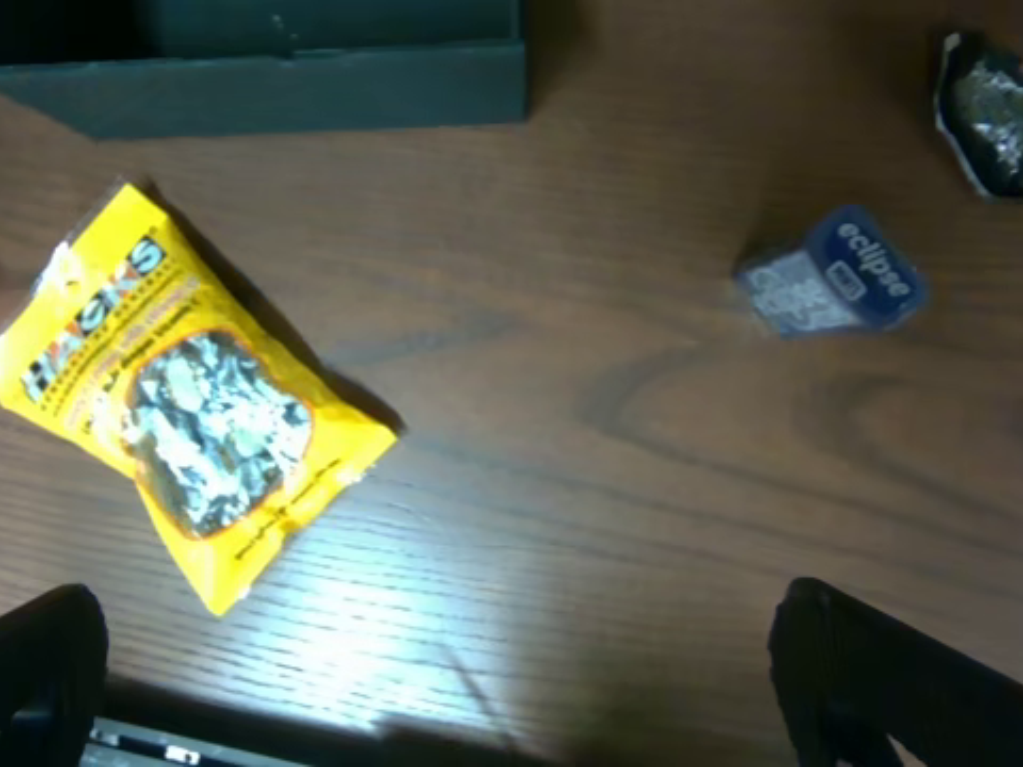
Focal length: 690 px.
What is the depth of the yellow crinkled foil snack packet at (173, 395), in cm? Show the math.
Real span ≈ 16.5 cm
Opposite edges: (45, 270), (306, 525)
Span in the image = √((306 − 45)² + (525 − 270)²) = 365 px
Depth = focal length × real span / span in the image = 690 × 16.5 / 365 = 31.2 cm
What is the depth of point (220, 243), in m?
0.320
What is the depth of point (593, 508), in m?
0.303
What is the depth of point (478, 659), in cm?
31.1
